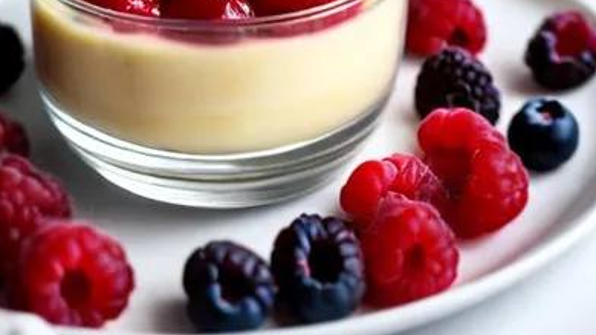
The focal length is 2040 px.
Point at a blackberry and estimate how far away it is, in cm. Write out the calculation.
Pixel: (318, 269)
Opposite edges: (309, 214), (327, 320)
Size in the image = √((327 − 309)² + (320 − 214)²) = 108 px
Real size ≈ 2.1 cm
Distance from the camera = focal length × real size / size in the image = 2040 × 2.1 / 108 = 39.7 cm
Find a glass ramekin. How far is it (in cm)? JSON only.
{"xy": [219, 68], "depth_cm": 40.7}
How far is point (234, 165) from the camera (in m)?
0.419
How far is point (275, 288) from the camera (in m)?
0.393
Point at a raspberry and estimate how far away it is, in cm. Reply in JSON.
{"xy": [2, 216], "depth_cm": 39.9}
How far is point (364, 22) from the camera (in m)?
0.421
